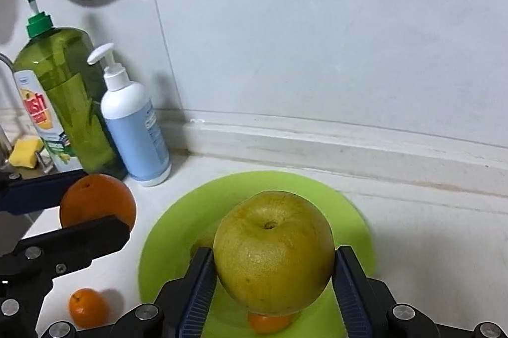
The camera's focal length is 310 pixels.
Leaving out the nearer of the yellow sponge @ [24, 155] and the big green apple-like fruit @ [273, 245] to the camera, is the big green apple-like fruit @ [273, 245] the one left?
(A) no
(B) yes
(A) no
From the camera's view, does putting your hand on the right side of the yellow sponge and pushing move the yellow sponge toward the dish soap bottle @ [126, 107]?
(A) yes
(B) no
(B) no
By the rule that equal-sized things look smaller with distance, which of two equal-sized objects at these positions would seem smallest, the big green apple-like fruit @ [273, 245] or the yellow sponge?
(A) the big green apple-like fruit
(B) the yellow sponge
(B) the yellow sponge
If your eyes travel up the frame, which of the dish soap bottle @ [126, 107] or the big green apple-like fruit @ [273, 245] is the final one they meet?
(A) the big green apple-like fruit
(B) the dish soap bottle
(B) the dish soap bottle
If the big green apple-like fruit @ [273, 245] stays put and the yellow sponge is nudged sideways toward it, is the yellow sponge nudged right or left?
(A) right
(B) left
(A) right
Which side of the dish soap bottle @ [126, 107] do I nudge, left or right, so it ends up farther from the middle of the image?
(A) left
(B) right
(B) right
